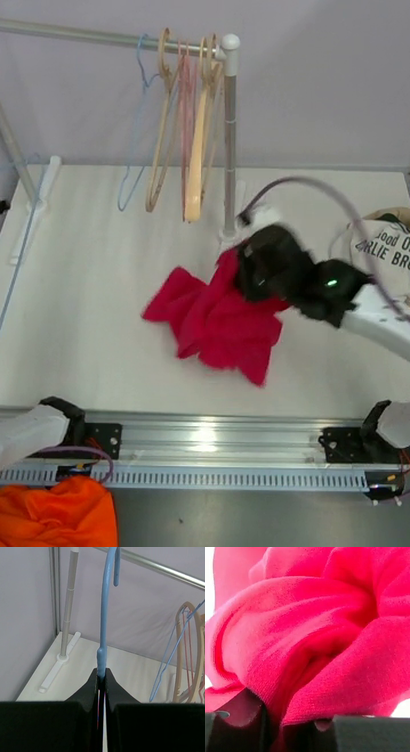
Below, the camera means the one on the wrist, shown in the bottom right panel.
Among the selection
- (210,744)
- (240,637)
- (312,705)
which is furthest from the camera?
(240,637)

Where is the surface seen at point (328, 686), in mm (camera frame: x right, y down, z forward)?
(6, 12, 82)

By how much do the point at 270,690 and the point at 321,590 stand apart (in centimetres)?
4.9

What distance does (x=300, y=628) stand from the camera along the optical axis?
0.100 metres

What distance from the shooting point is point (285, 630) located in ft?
0.332

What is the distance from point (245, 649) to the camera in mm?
101

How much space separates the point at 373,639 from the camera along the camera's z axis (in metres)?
0.086

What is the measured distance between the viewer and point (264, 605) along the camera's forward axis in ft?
0.359

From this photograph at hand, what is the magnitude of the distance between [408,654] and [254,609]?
6.4 centimetres

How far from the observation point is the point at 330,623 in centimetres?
9.9

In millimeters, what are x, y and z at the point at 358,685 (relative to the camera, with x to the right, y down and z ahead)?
(16, 11, 81)

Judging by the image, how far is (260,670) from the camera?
0.093m

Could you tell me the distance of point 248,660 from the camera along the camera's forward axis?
9.7 cm

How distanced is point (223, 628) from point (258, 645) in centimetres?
2.3

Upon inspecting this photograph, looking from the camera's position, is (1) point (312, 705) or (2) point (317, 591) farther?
(2) point (317, 591)

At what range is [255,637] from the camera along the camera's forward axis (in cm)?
10.1

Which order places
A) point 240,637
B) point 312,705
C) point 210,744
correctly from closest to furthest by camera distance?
point 210,744, point 312,705, point 240,637

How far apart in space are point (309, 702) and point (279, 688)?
15 mm

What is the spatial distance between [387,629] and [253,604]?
0.057 meters

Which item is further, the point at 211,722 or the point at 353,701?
the point at 353,701

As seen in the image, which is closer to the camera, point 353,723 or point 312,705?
point 353,723

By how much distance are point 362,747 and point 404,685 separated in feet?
0.182

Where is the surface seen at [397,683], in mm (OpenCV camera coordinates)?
(28, 11, 83)
